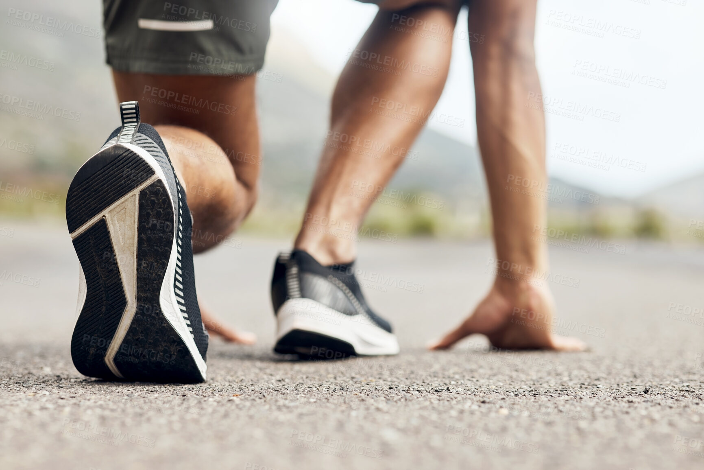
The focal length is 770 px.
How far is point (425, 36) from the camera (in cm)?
105.0
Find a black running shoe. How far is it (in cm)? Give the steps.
Position in the image: (134, 262)
Edge pixels: (121, 103), (144, 380)
Span in the image = sqrt((144 - 121)**2 + (380 - 103)**2) = 278 px
Actual span ~ 27.0 cm
Distance from the camera = focal length * actual span / span in the image = 770 * 27.0 / 278 = 74.8 cm
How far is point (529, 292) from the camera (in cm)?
107.2
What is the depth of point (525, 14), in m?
1.087
